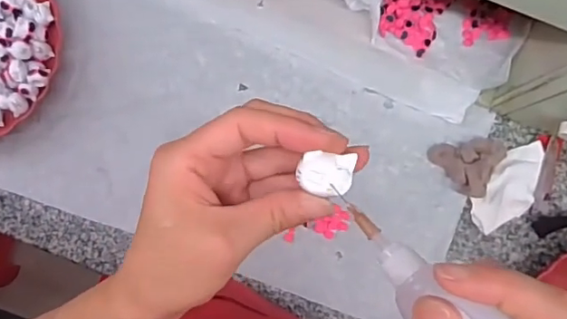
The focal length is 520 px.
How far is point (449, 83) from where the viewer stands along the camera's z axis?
634 millimetres

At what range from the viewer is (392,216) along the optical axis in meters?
0.632

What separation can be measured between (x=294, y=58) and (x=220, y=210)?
1.416 feet

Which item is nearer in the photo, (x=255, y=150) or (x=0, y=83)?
(x=255, y=150)

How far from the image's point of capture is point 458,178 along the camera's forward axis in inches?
24.49

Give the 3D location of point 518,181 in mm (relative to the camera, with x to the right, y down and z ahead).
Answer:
(267, 28, 638)

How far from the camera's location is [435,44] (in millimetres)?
636

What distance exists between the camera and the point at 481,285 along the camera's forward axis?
0.196 metres

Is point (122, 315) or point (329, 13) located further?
point (329, 13)

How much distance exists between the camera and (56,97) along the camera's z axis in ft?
2.060

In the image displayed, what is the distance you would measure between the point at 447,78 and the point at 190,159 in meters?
0.467

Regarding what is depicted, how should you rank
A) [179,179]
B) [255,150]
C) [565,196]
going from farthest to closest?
1. [565,196]
2. [255,150]
3. [179,179]

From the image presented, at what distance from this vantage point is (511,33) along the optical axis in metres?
0.632

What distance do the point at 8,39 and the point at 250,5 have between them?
0.937 feet

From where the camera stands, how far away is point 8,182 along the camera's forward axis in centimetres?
61.4

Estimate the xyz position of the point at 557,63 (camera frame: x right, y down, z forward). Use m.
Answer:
(0.279, -0.096, 0.585)

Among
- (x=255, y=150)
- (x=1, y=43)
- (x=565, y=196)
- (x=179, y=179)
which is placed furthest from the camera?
(x=565, y=196)

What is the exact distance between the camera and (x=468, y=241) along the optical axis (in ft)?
2.091

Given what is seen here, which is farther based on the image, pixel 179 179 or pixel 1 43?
pixel 1 43

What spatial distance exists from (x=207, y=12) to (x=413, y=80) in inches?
10.03

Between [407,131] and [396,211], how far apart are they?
3.77 inches

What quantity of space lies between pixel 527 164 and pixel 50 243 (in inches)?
22.59

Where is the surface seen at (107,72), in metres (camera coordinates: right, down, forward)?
(-0.219, -0.106, 0.633)
